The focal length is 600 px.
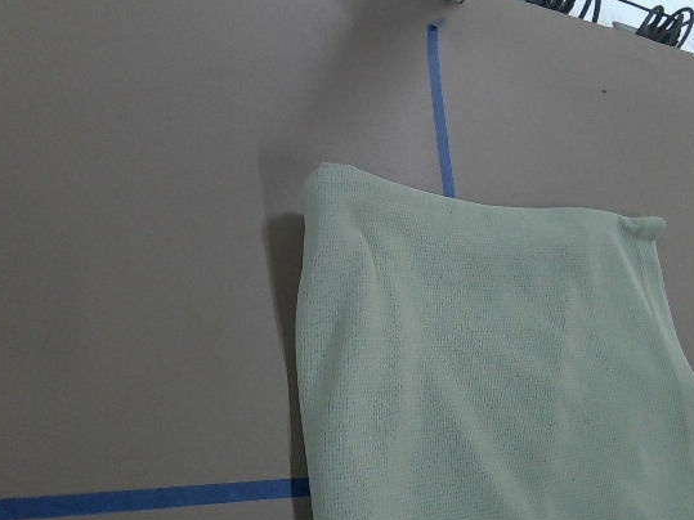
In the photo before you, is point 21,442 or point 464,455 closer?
point 21,442

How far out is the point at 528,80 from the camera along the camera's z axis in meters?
0.521

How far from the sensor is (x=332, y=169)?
1.325 feet

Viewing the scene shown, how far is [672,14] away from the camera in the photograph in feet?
2.456

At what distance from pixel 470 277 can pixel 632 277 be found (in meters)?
0.162

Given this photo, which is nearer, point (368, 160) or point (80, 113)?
point (80, 113)

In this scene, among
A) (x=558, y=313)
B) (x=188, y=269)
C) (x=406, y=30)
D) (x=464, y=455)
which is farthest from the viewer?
(x=406, y=30)

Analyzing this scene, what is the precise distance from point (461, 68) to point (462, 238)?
0.493 feet

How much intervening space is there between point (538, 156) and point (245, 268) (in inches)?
10.72

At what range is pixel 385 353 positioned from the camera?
1.237ft

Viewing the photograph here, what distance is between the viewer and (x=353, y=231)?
39.8 centimetres

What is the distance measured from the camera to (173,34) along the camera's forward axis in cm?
39.2

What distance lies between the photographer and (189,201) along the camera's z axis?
360mm

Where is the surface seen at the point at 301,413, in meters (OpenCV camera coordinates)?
(-0.026, 0.089, 0.343)

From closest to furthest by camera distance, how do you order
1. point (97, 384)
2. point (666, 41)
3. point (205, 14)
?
point (97, 384), point (205, 14), point (666, 41)

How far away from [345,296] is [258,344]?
66 millimetres

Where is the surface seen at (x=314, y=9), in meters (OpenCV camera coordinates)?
(-0.024, -0.185, 0.448)

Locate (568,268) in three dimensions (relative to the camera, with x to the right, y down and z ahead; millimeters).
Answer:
(172, 7, 469)

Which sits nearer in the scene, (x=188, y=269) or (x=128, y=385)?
(x=128, y=385)

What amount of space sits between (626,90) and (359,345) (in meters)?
0.388

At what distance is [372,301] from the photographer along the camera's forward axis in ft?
1.269

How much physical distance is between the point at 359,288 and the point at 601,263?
0.221 metres

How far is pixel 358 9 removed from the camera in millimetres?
466
